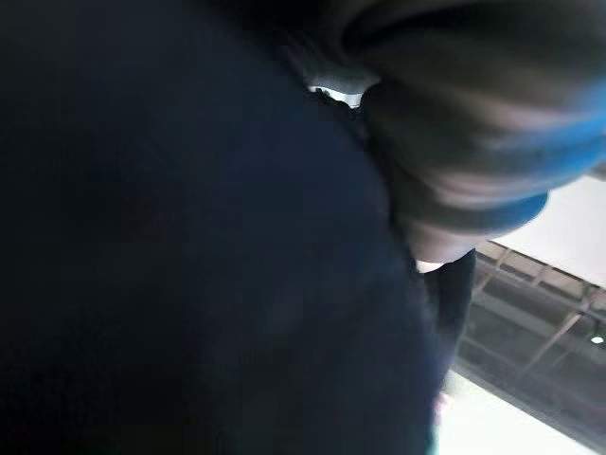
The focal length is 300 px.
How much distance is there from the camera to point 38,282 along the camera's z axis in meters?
0.081

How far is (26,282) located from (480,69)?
0.132 meters

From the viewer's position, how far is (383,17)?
0.260ft

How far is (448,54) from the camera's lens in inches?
2.99

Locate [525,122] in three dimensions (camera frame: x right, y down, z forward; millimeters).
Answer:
(57, -32, 80)

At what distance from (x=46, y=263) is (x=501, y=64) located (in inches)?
5.09

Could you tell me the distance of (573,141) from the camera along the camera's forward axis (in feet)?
0.296

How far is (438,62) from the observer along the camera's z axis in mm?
79

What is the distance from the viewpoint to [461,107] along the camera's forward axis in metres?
0.084

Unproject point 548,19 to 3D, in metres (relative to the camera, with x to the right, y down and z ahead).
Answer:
(0.051, -0.049, 0.064)

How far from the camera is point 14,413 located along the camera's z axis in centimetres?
7.2

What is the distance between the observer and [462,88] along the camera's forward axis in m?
0.080

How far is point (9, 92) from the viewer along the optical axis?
0.276ft

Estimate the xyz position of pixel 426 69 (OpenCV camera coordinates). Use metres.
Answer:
(0.032, -0.048, 0.082)
